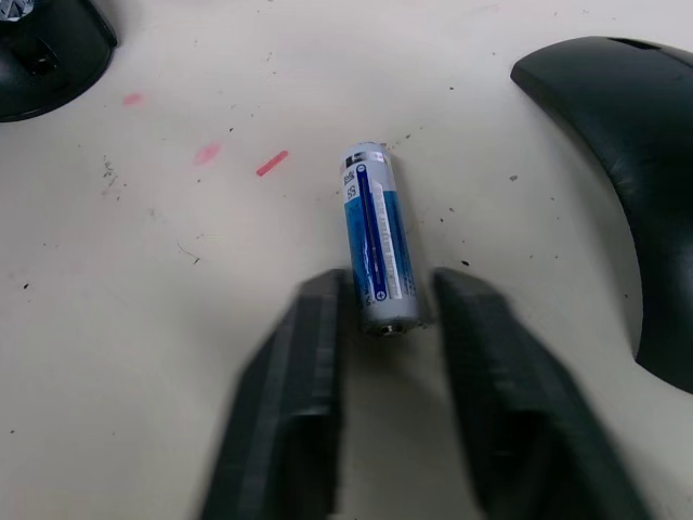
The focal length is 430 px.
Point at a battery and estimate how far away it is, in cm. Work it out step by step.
Position in the image: (383, 276)
Edges: (350, 244), (404, 234)
Span in pixels = sqrt((404 - 350)**2 + (244 - 234)**2) = 55 px
Real span ~ 1.3 cm
Depth = focal length * real span / span in pixels = 430 * 1.3 / 55 = 10.2 cm
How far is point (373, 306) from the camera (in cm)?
9.2
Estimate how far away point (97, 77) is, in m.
0.144
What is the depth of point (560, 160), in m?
0.124
